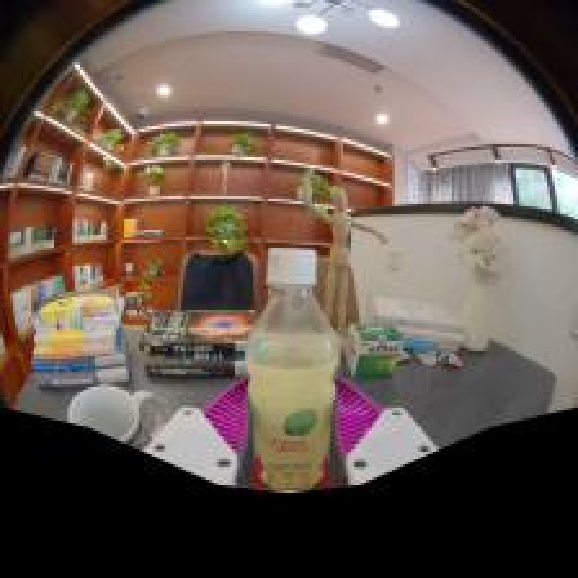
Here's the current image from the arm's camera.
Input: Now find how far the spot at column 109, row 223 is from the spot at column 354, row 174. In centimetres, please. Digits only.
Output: 289.5
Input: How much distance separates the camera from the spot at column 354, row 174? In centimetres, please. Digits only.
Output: 232.6
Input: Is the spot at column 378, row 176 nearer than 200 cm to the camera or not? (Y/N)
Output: N
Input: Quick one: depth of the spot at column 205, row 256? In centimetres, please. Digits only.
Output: 96.6
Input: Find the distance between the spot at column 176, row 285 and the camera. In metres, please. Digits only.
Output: 2.237
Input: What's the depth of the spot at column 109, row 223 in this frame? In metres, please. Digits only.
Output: 1.824
